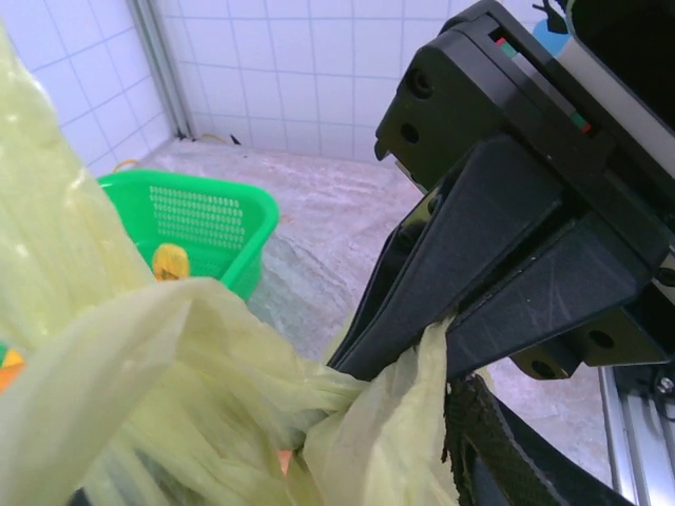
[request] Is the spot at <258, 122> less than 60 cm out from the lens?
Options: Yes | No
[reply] No
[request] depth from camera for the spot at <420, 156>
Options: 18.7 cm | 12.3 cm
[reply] 12.3 cm
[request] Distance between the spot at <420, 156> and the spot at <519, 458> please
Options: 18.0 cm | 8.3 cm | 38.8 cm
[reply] 8.3 cm
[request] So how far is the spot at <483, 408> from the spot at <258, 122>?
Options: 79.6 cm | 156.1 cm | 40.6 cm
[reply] 79.6 cm
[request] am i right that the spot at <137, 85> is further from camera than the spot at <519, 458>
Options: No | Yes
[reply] Yes
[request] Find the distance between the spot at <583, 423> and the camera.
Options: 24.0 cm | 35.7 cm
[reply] 35.7 cm
